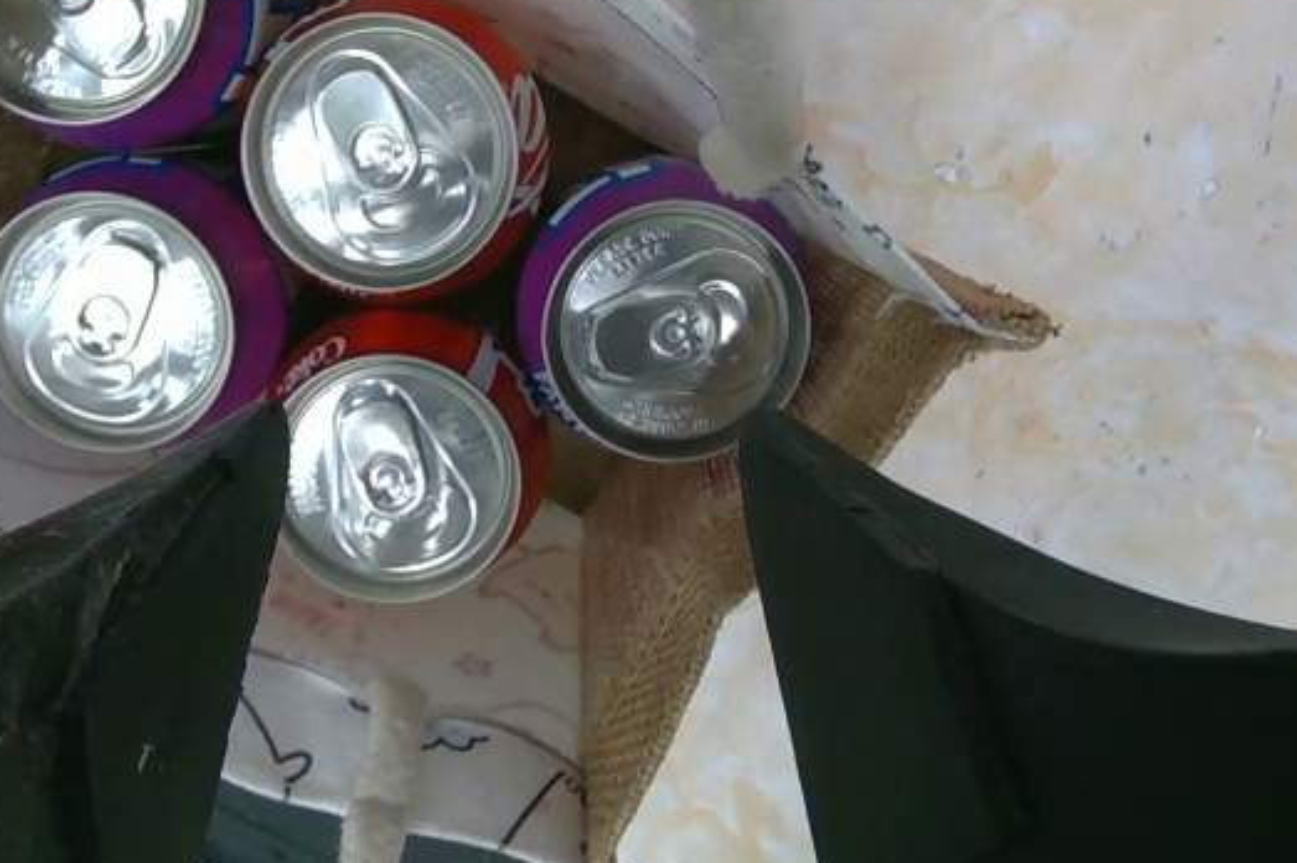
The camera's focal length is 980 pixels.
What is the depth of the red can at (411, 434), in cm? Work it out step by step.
True size ~ 6.0 cm
Endpoints: (403, 311), (422, 598)
Size in the image = sqrt((422 - 403)**2 + (598 - 311)**2) = 288 px
Depth = focal length * true size / size in the image = 980 * 6.0 / 288 = 20.4 cm
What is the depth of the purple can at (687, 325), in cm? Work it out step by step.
True size ~ 6.1 cm
Endpoints: (533, 243), (796, 383)
Size in the image = sqrt((796 - 533)**2 + (383 - 243)**2) = 298 px
Depth = focal length * true size / size in the image = 980 * 6.1 / 298 = 20.1 cm
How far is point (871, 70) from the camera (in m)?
0.298
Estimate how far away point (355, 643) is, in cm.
20.5
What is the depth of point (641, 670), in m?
0.192
